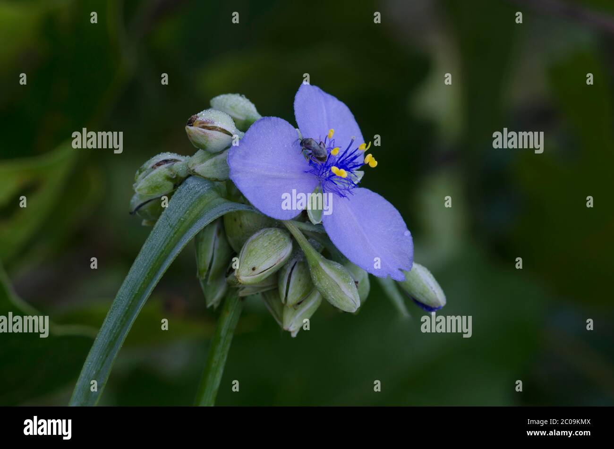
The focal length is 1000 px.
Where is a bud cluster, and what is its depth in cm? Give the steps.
Pixel: (258, 236)
Opposite edges: (157, 155), (435, 309)
Span in the image = √((435 − 157)² + (309 − 155)²) = 318 px
Physical span ≈ 5.0 cm
Depth = focal length × physical span / span in the image = 1000 × 5.0 / 318 = 15.7 cm
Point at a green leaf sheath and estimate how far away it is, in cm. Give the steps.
Pixel: (147, 277)
Opposite edges: (69, 404), (209, 182)
Span in the image = √((209 − 69)² + (404 − 182)²) = 262 px
Physical span ≈ 3.6 cm
Depth = focal length × physical span / span in the image = 1000 × 3.6 / 262 = 13.7 cm
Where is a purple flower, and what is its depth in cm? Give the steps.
Pixel: (335, 176)
Opposite edges: (261, 119), (410, 268)
Span in the image = √((410 − 261)² + (268 − 119)²) = 211 px
Physical span ≈ 3.4 cm
Depth = focal length × physical span / span in the image = 1000 × 3.4 / 211 = 16.1 cm
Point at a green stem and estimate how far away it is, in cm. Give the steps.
Pixel: (220, 350)
Opposite edges: (202, 405), (235, 289)
Span in the image = √((235 − 202)² + (405 − 289)²) = 121 px
Physical span ≈ 1.8 cm
Depth = focal length × physical span / span in the image = 1000 × 1.8 / 121 = 14.9 cm
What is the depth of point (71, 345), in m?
0.191
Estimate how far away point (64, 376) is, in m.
0.201
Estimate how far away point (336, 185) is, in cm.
16.8
